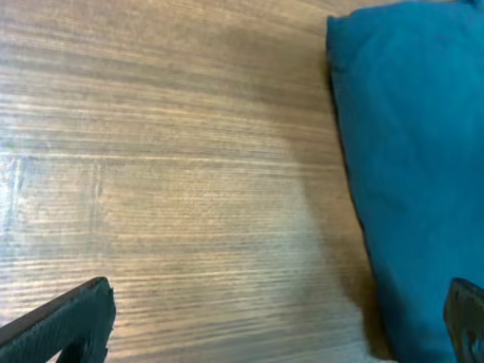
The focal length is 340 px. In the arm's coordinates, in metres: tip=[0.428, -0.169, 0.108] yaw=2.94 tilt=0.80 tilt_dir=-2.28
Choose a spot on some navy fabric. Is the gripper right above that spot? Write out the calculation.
Navy fabric: at (458, 199)
Where the gripper would land: (188, 270)
Gap right in the image ~ 0.169 m
Gap up in the image ~ 0.047 m
Image right, in the arm's axes = (cos(yaw), sin(yaw)) = (cos(2.94), sin(2.94)) = (-0.980, 0.200)
Image up, in the arm's axes = (-sin(yaw), cos(yaw)) = (-0.200, -0.980)
Move = gap right * image right + gap up * image up = 0.169 * (-0.980, 0.200) + 0.047 * (-0.200, -0.980) = (-0.175, -0.012) m
Target = tip + move = (0.428, -0.169) + (-0.175, -0.012) = (0.253, -0.181) m
Length of the move = sqrt((-0.175)**2 + (-0.012)**2) = 0.175 m
Lined up (within 0.02 m)? 0.175 >= 0.02, so no
